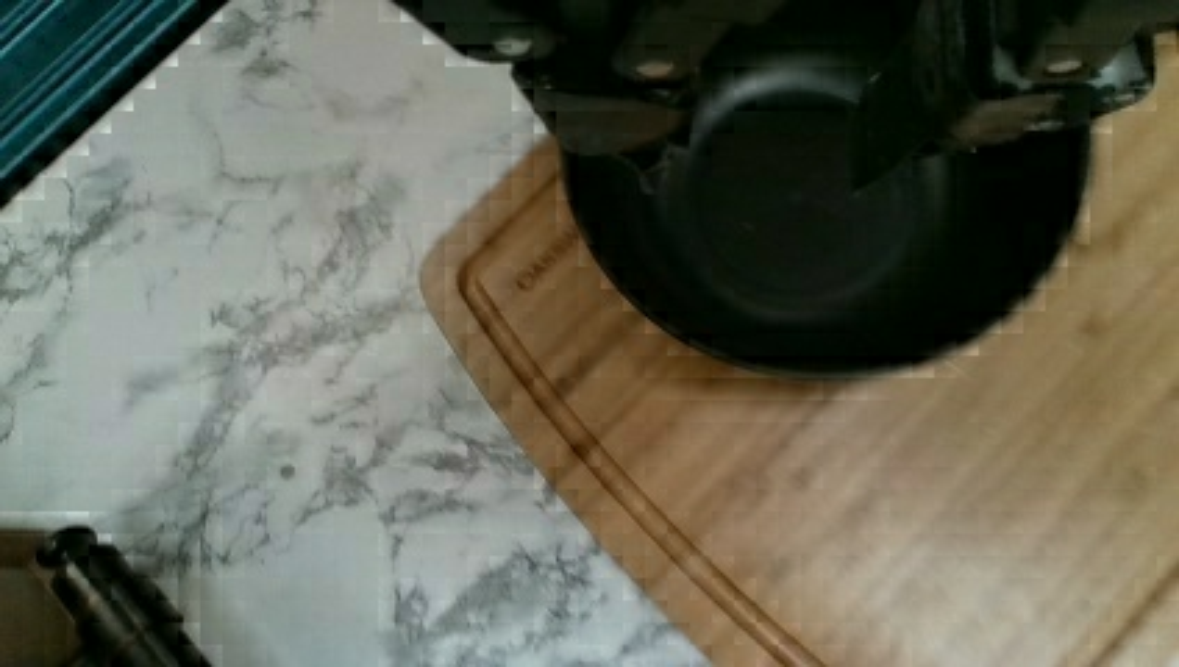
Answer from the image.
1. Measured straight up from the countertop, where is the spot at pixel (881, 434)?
0.015 m
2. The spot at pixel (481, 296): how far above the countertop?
0.019 m
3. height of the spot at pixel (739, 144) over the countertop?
0.021 m
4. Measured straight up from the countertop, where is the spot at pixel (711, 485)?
0.016 m
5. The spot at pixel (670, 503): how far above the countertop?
0.017 m
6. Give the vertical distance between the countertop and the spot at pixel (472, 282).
0.019 m
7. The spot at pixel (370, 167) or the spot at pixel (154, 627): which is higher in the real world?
the spot at pixel (154, 627)
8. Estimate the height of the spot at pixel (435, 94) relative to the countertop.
0.000 m
